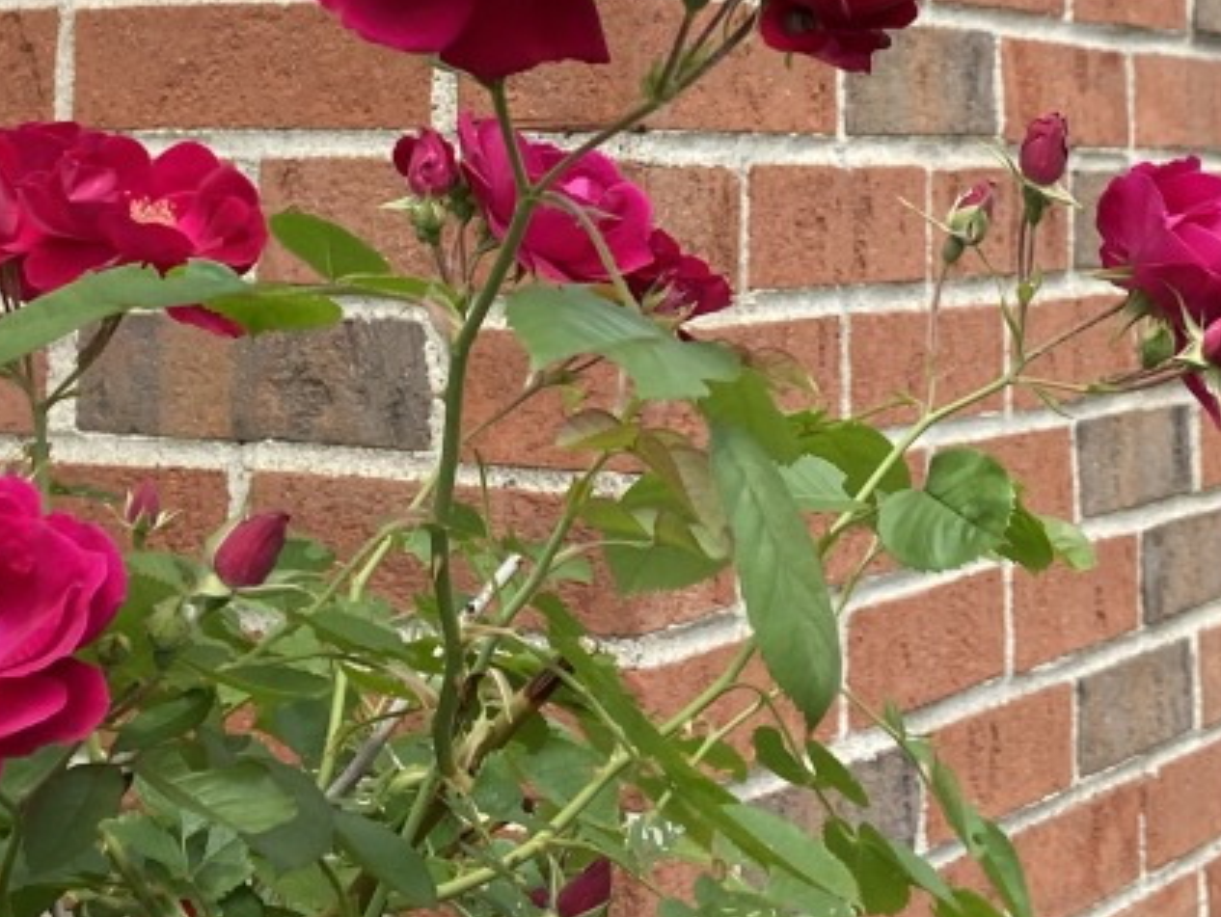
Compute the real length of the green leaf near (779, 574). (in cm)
~7.7 cm.
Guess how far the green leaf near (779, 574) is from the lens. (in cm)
~115.6 cm.
